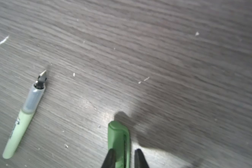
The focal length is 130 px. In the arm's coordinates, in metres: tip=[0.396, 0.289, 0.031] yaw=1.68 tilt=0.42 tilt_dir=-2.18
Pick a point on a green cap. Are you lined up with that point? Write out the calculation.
Green cap: pixel (118, 134)
Where the gripper would land: (127, 148)
Offset right in the image ≈ -0.007 m
Offset up in the image ≈ 0.012 m
Image right, in the arm's axes = (cos(yaw), sin(yaw)) = (cos(1.68), sin(1.68)) = (-0.109, 0.994)
Image up, in the arm's axes = (-sin(yaw), cos(yaw)) = (-0.994, -0.109)
Move = offset right × image right + offset up × image up = -0.007 × (-0.109, 0.994) + 0.012 × (-0.994, -0.109) = (-0.011, -0.008) m
Target = tip + move = (0.396, 0.289) + (-0.011, -0.008) = (0.385, 0.281) m
Length of the move = √((-0.011)² + (-0.008)²) = 0.014 m
Lined up (within 0.02 m)? 0.014 < 0.02, so yes
